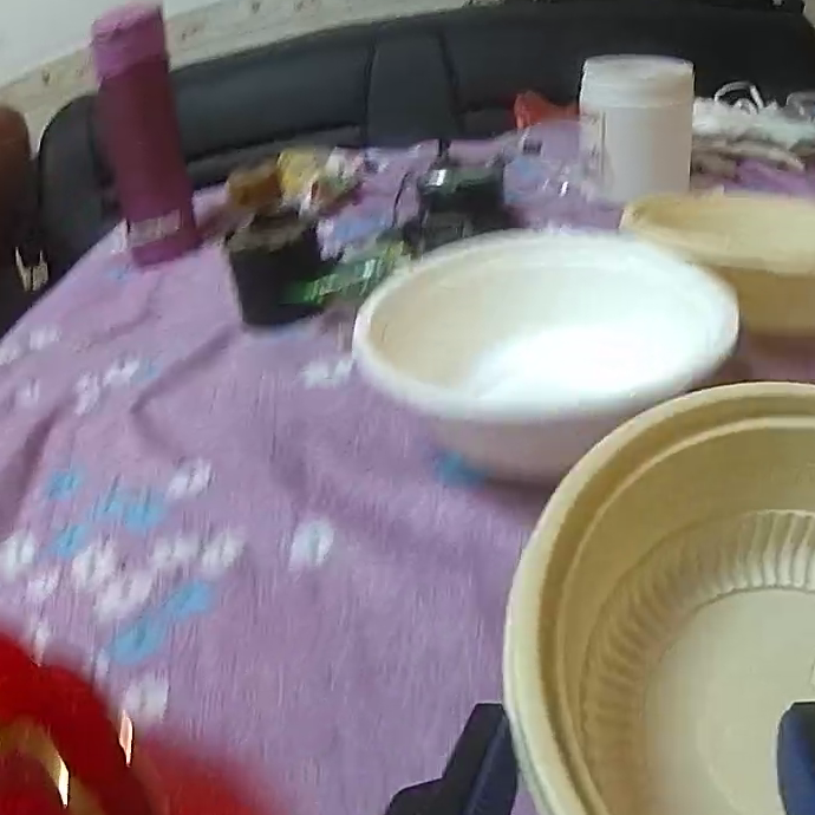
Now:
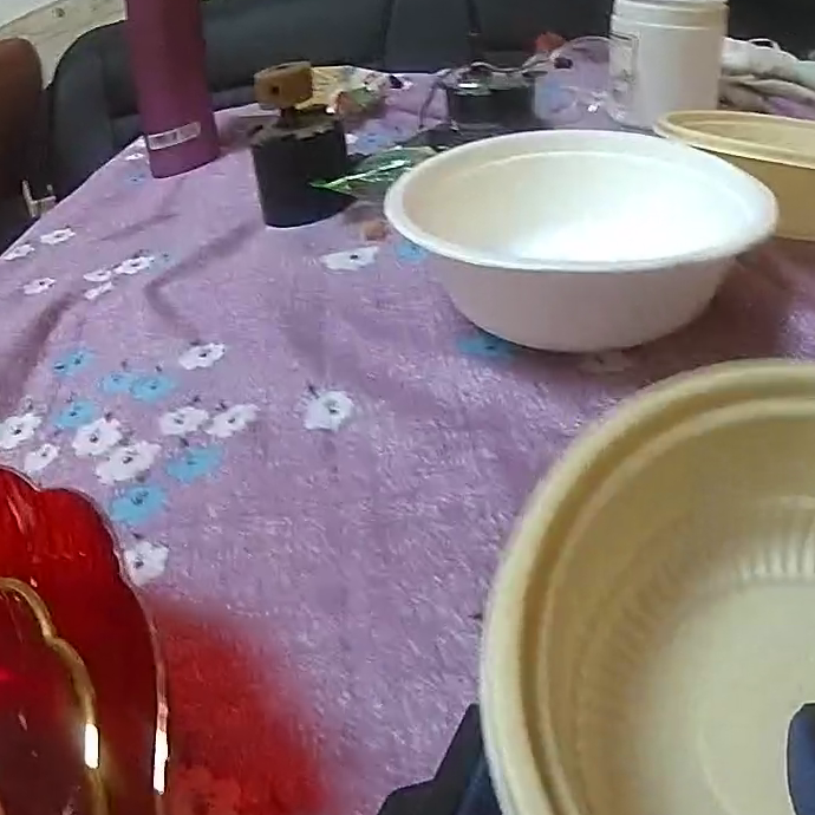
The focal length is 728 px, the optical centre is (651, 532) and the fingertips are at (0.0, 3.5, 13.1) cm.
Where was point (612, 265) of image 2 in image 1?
[573, 402]
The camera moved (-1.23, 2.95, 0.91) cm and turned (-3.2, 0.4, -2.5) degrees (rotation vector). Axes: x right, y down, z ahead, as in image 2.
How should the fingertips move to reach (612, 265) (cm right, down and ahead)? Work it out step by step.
In image 1: (573, 402)
Lens distortion: too large to triangulate
Depth: about 22.1 cm
Right of the camera: about -1.3 cm
Down from the camera: about -8.5 cm
From the fingertips = (right, down, depth) - fingertips = (-1.3, -8.5, 22.1) - (0.0, 3.5, 13.1) = (-1.3, -12.0, 9.0) cm
Between the fingers? no
